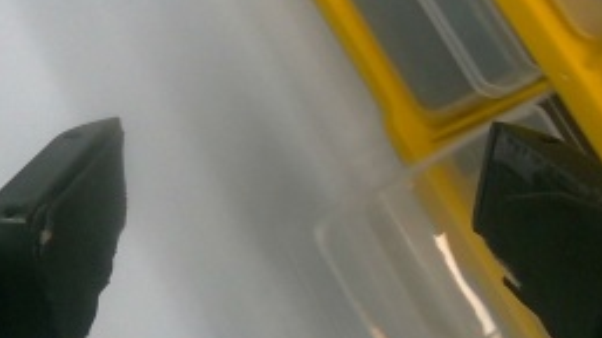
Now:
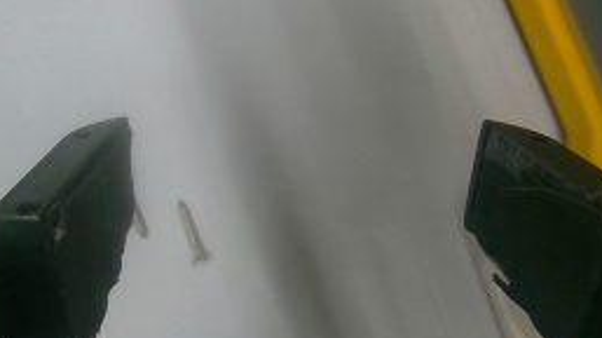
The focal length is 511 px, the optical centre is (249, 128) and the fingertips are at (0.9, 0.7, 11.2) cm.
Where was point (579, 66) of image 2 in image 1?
[374, 56]
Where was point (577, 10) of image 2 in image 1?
[362, 11]
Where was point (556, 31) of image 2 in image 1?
[352, 30]
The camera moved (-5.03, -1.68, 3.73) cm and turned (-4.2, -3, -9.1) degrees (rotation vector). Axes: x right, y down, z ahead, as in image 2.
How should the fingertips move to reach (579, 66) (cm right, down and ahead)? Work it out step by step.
Match in image 1: (374, 56)
Lens distortion: small
Without the rotation = (374, 56) rotated by (4.2, 3, 9.1) degrees = (417, 40)
Parallax in x = 417 − 579 = -162 px
Pixels from centre = 417 − 249 = 168 px
Depth = (focal length × move right − pixels from centre × move ahead) / parallax = (511 × (-5.03) − 168 × 3.73) / (-162) = (-2570.33 − 626.64) / (-162) = -3196.97 / (-162) = 19.7 cm
Right of the camera = (x − centre x) × depth / focal length = (579 − 249) × 19.7 / 511 = 12.7 cm
Down from the camera = (y − centre y) × depth / focal length = (66 − 128) × 19.7 / 511 = -2.4 cm
From the fingertips = (right, down, depth) − fingertips = (12.7, -2.4, 19.7) − (0.9, 0.7, 11.2) = (11.8, -3.1, 8.5) cm
Between the fingers? no
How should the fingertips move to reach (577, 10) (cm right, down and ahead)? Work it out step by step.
Match in image 1: (362, 11)
Lens distortion: small
Without the rotation = (362, 11) rotated by (4.2, 3, 9.1) degrees = (414, -9)
Parallax in x = 414 − 577 = -163 px
Pixels from centre = 414 − 249 = 165 px
Depth = (focal length × move right − pixels from centre × move ahead) / parallax = (511 × (-5.03) − 165 × 3.73) / (-163) = (-2570.33 − 615.45) / (-163) = -3185.78 / (-163) = 19.5 cm
Right of the camera = (x − centre x) × depth / focal length = (577 − 249) × 19.5 / 511 = 12.5 cm
Down from the camera = (y − centre y) × depth / focal length = (10 − 128) × 19.5 / 511 = -4.5 cm
From the fingertips = (right, down, depth) − fingertips = (12.5, -4.5, 19.5) − (0.9, 0.7, 11.2) = (11.6, -5.2, 8.3) cm
Between the fingers? no
